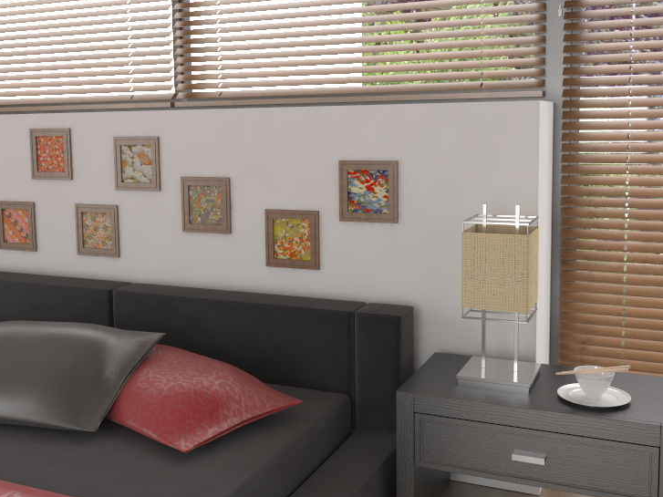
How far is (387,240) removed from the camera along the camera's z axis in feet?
8.64

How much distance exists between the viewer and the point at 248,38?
3013 millimetres

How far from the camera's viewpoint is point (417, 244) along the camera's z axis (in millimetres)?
2597

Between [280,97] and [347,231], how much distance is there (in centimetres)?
67

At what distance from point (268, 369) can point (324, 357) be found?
0.21 m

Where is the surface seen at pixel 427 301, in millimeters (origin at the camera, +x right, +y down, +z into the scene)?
(304, 168, 2614)

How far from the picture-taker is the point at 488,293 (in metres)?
2.23

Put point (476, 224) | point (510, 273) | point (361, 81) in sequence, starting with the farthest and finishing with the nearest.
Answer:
point (361, 81), point (476, 224), point (510, 273)

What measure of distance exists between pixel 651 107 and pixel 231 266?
1.49 meters

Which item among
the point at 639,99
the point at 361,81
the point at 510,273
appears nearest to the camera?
the point at 510,273

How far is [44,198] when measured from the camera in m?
3.15

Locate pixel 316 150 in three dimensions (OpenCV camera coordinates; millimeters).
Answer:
(-49, -328, 2681)

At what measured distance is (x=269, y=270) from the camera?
281 cm

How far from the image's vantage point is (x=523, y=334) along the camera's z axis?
2.51 metres

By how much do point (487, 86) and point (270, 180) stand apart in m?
0.79

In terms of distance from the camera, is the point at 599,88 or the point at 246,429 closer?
the point at 246,429

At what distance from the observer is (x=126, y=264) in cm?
305

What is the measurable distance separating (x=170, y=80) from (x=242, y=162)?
0.62 metres

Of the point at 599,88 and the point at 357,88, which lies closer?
the point at 599,88

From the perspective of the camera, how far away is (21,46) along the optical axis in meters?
3.43

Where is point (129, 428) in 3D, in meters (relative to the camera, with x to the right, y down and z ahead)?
(-0.54, 0.48, 2.18)

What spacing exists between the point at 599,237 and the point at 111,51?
2071 mm

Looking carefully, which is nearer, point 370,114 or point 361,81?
point 370,114
